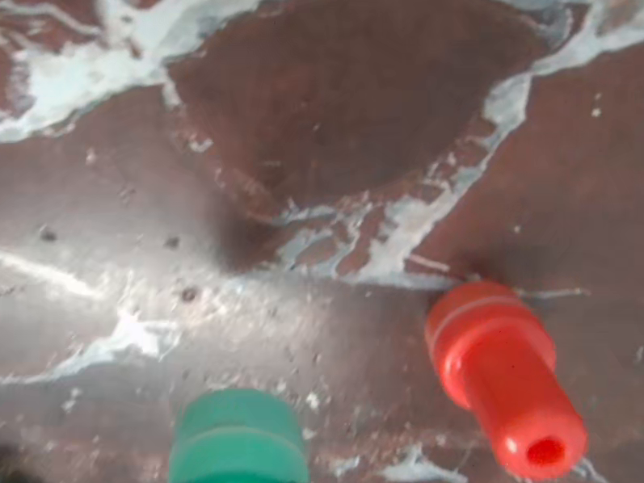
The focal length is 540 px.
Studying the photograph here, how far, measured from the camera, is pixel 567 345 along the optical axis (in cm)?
15.8

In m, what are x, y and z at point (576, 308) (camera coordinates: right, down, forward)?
(0.063, 0.015, 0.152)

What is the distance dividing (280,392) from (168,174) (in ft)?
0.22

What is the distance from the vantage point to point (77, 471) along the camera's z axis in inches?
6.41

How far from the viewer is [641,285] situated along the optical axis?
15.1 centimetres

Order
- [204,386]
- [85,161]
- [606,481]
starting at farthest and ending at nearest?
[606,481], [204,386], [85,161]

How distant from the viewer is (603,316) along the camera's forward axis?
0.15m

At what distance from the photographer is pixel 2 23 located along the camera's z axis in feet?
0.34

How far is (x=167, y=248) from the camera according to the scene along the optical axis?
0.13 metres

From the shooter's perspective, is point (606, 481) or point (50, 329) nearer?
point (50, 329)

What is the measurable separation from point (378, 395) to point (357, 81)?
83mm

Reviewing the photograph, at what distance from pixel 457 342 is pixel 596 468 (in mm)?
77

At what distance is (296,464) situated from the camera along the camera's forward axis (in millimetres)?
97

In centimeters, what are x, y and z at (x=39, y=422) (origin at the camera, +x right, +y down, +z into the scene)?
(-8.4, 5.0, 15.3)

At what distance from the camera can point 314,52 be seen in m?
0.12

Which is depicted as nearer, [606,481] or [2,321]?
[2,321]

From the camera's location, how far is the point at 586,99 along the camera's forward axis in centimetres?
12.8

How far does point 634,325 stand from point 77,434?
0.510ft

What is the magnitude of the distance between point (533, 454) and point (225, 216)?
0.08 metres

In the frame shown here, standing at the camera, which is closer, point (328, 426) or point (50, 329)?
point (50, 329)

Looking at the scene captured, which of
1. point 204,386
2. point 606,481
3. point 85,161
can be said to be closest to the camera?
point 85,161

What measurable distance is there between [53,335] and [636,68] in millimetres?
151

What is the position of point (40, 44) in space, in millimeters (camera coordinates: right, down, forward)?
(-61, -40, 108)
